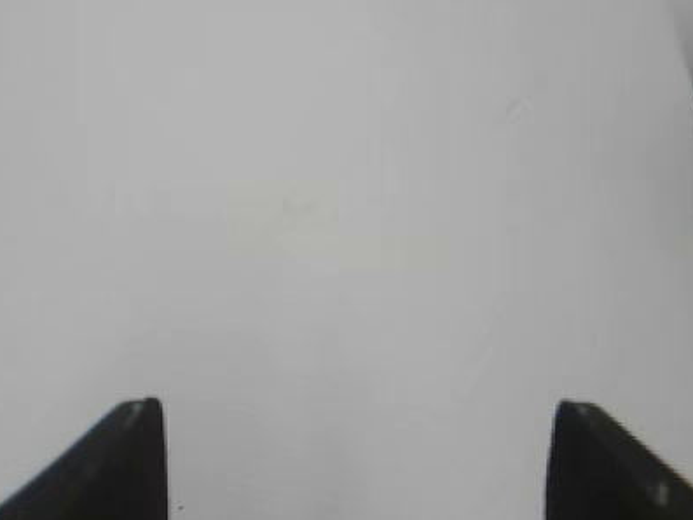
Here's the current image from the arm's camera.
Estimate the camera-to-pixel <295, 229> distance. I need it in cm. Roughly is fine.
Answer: 42 cm
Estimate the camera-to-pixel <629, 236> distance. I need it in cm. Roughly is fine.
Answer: 43 cm
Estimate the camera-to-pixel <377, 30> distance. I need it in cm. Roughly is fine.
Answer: 54 cm
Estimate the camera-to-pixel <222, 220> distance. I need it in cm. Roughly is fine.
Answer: 43 cm
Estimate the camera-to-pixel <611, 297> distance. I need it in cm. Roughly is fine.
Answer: 40 cm
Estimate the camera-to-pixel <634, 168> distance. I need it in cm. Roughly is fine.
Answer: 46 cm
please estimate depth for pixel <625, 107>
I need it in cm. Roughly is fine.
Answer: 50 cm
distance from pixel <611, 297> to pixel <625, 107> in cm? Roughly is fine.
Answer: 15 cm
